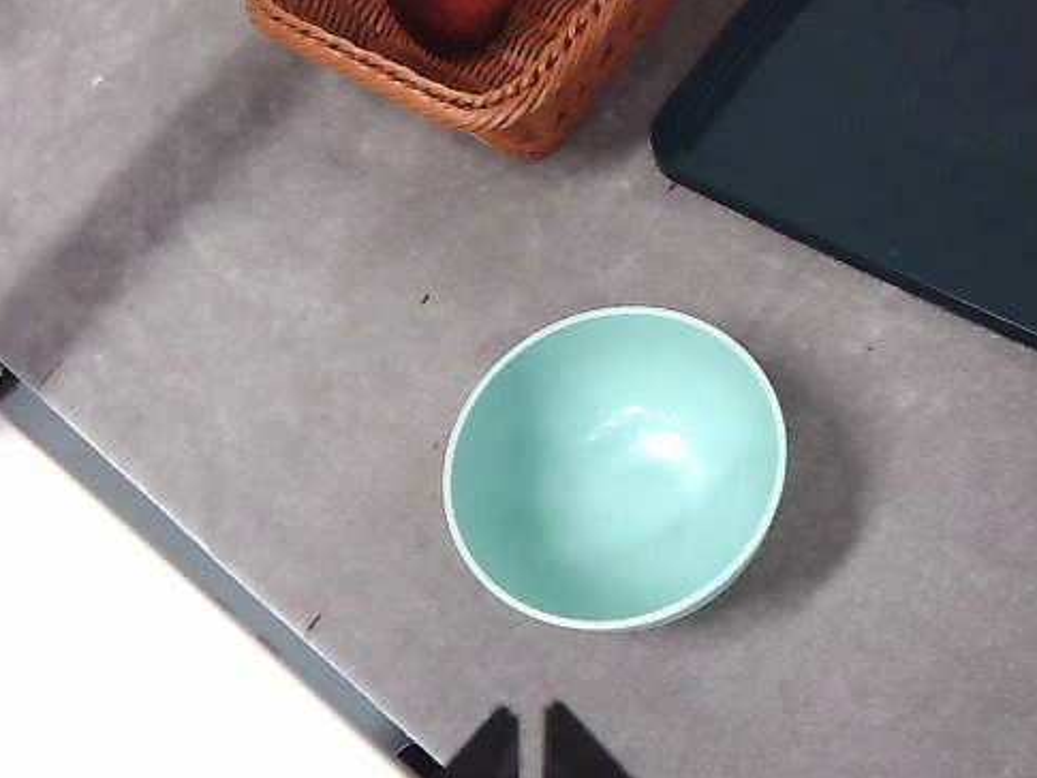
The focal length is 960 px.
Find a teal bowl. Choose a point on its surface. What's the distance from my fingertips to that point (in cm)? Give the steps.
Where the fingertips would meet: pixel (533, 737), depth: about 12.3 cm
Teal bowl: pixel (616, 464), depth: about 38.6 cm
Ahead = object depth - fingertip depth = 38.6 - 12.3 = 26.3 cm
Right of the fingertips: about 3.5 cm
Down from the fingertips: about -4.6 cm
Straight-line distance = sqrt(ahead^2 + right^2 + down^2) = sqrt(26.3^2 + 3.5^2 + (-4.6)^2) = 26.9 cm
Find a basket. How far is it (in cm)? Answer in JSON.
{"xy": [520, 92], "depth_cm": 39.4}
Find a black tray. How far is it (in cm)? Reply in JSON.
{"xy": [986, 150], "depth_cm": 38.2}
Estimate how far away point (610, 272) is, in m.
0.422
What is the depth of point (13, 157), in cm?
58.1
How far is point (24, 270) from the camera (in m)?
0.540
